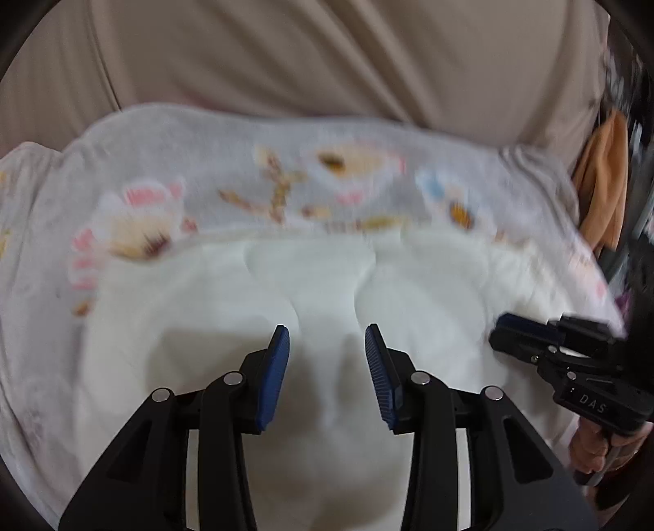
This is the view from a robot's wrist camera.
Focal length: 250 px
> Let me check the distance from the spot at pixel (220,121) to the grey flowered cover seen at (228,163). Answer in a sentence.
The grey flowered cover seen at (228,163) lies at a distance from the spot at pixel (220,121) of about 0.11 metres.
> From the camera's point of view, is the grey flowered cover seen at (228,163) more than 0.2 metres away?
yep
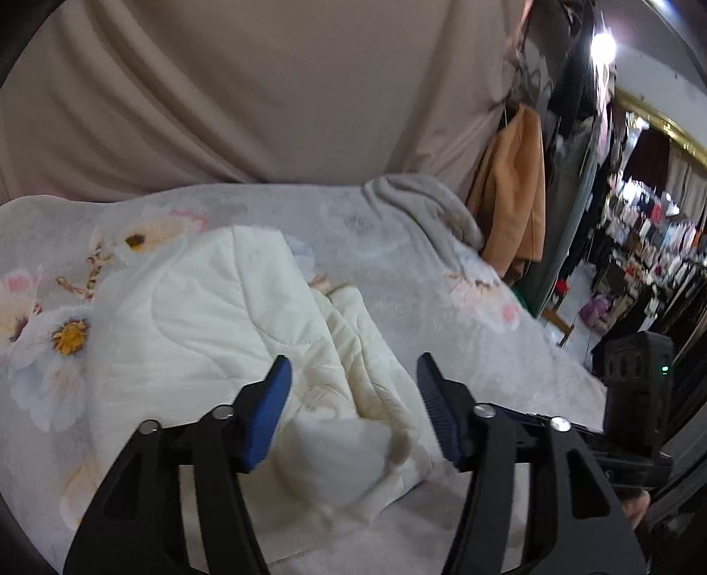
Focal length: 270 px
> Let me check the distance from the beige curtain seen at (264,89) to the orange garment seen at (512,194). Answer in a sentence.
The orange garment seen at (512,194) lies at a distance from the beige curtain seen at (264,89) of about 0.68 metres.
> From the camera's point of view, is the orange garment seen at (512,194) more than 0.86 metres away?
nope
